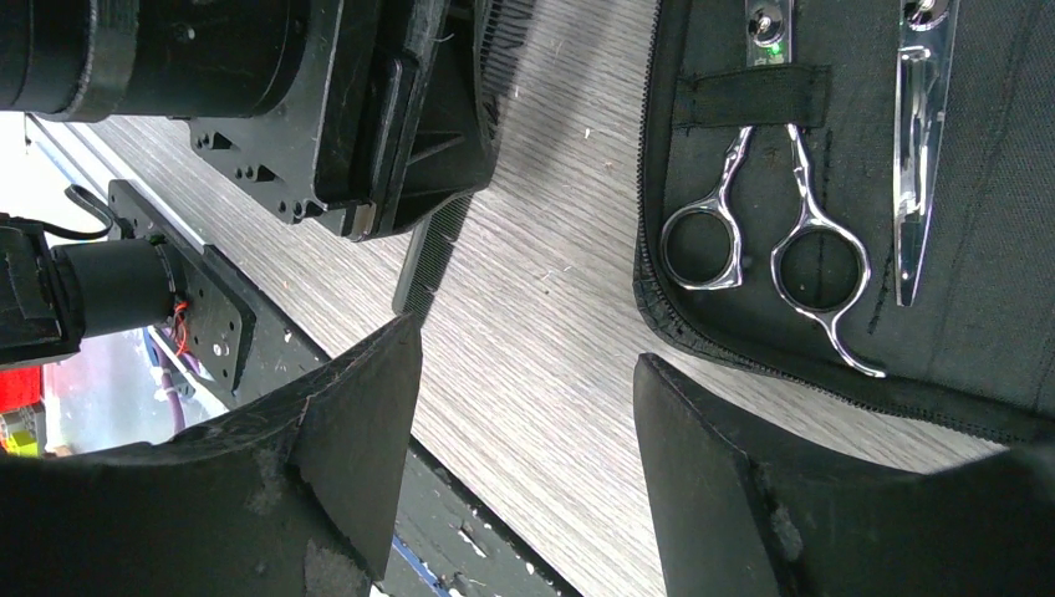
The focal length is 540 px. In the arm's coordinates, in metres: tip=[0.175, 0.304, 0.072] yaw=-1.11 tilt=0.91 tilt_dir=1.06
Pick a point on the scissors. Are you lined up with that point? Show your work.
Scissors: at (770, 42)
Where the gripper would land, going straight down: (618, 323)
Error right in the image: about 0.049 m
Error up in the image: about 0.086 m
Image right, in the arm's axes = (cos(yaw), sin(yaw)) = (cos(-1.11), sin(-1.11)) = (0.445, -0.896)
Image up, in the arm's axes = (-sin(yaw), cos(yaw)) = (0.896, 0.445)
Move = error right * image right + error up * image up = 0.049 * (0.445, -0.896) + 0.086 * (0.896, 0.445) = (0.099, -0.006) m
New position = tip + move = (0.175, 0.304) + (0.099, -0.006) = (0.274, 0.298) m
Length of the move = sqrt(0.099^2 + (-0.006)^2) = 0.099 m
Lined up (within 0.02 m)? 0.099 >= 0.02, so no
